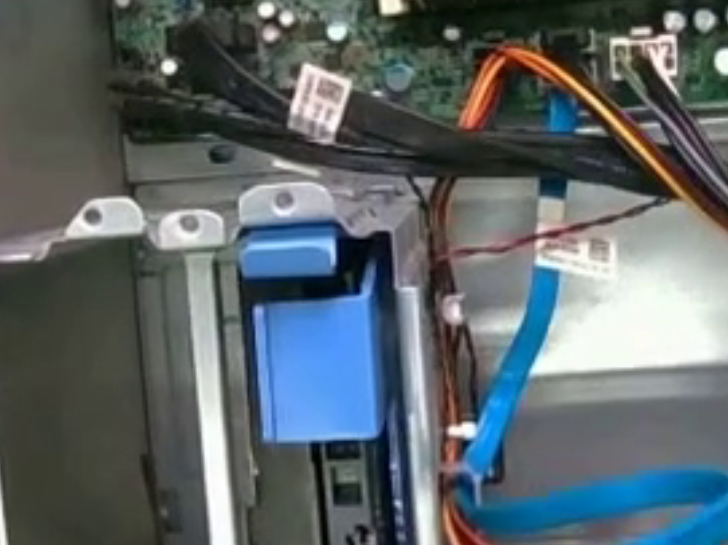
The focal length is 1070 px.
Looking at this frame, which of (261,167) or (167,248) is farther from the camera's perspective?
(261,167)

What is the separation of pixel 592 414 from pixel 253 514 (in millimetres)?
174

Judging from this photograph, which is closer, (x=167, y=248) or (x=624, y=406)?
(x=167, y=248)

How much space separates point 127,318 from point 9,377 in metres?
0.095

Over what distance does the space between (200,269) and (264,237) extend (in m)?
0.015

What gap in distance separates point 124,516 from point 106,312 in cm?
6.1

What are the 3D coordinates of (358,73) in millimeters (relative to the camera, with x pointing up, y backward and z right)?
(62, -327, -2)

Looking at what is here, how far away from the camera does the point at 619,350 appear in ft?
1.145

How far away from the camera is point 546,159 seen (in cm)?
26.7

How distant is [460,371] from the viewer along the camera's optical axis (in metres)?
0.290

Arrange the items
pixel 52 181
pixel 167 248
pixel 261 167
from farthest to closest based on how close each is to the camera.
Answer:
pixel 261 167 > pixel 52 181 > pixel 167 248

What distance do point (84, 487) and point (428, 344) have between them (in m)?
0.128

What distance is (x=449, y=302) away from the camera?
274 mm

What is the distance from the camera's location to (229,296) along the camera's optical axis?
205 millimetres

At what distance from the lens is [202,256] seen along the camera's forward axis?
19.9 cm

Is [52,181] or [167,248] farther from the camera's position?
[52,181]

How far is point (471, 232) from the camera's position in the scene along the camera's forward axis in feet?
0.978

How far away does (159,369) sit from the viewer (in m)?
0.359

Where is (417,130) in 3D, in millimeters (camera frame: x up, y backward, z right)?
(35, -260, 13)

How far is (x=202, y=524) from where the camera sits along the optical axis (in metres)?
0.365

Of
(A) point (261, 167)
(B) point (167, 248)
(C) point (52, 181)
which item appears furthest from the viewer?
(A) point (261, 167)

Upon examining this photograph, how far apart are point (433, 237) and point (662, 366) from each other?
0.369ft

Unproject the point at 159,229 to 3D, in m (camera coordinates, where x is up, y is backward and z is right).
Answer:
(0.008, -0.196, -0.037)
